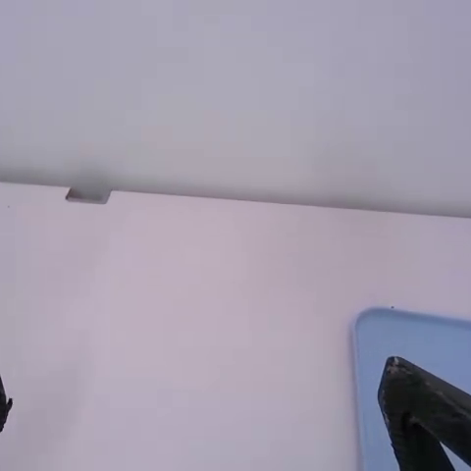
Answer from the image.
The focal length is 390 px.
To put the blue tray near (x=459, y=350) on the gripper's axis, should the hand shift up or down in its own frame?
down
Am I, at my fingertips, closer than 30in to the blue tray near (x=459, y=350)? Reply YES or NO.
YES
